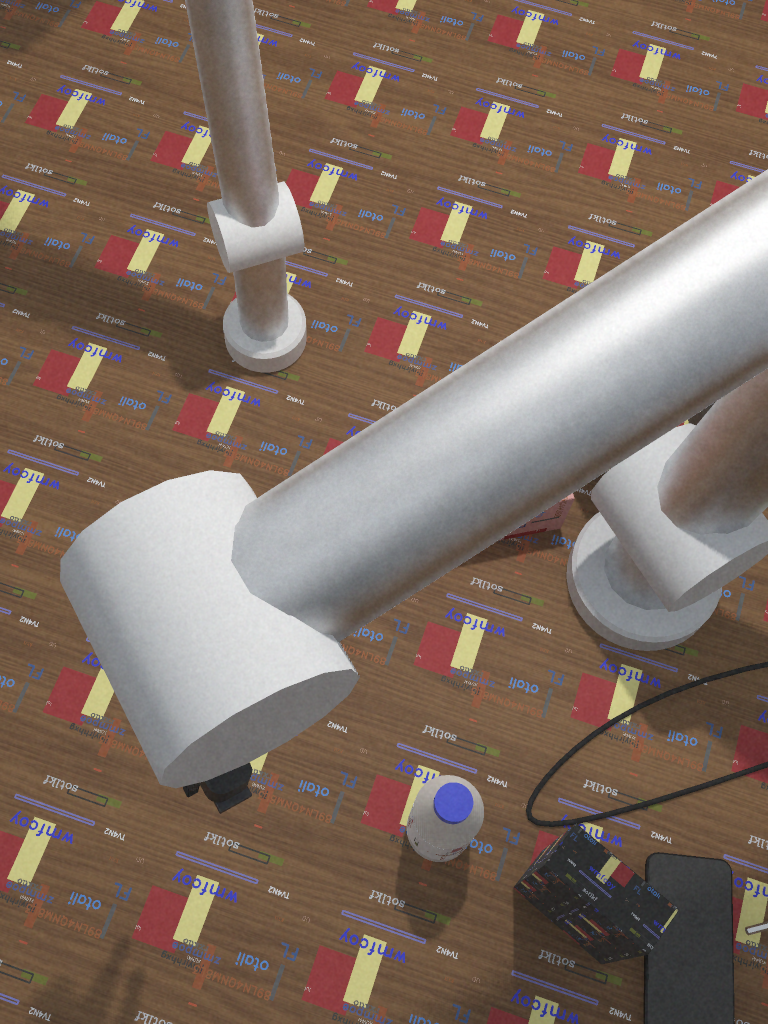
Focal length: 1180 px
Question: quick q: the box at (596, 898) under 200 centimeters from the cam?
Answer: yes

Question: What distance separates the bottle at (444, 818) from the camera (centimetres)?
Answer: Roughly 90.4 centimeters.

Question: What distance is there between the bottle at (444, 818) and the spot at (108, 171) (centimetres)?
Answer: Somewhere around 80.7 centimeters.

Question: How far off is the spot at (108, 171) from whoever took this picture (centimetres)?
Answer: Its depth is about 130.0 centimeters.

